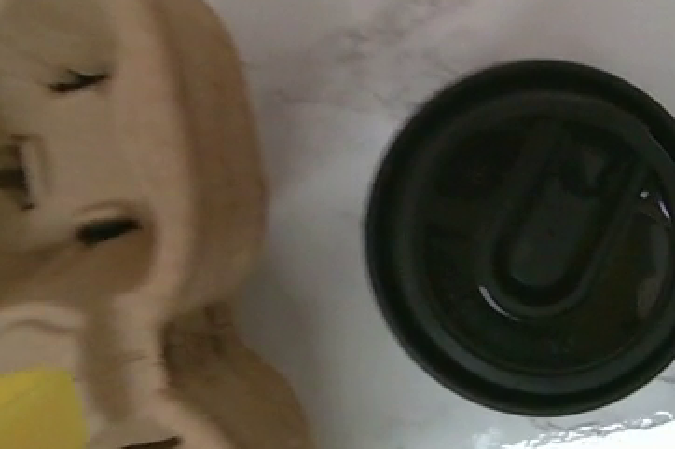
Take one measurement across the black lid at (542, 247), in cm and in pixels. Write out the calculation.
True size ≈ 9.0 cm
Edges: (542, 62), (542, 414)
Size in pixels = 414 − 62 = 352 px
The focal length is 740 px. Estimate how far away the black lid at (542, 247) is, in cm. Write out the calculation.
Depth = focal length × true size ÷ size in pixels = 740 × 9.0 ÷ 352 = 18.9 cm
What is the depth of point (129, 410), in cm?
17.7
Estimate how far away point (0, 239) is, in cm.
21.3
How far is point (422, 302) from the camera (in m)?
0.189
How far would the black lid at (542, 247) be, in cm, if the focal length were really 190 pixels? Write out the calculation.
Depth = focal length × true size ÷ size in pixels = 190 × 9.0 ÷ 352 = 4.9 cm
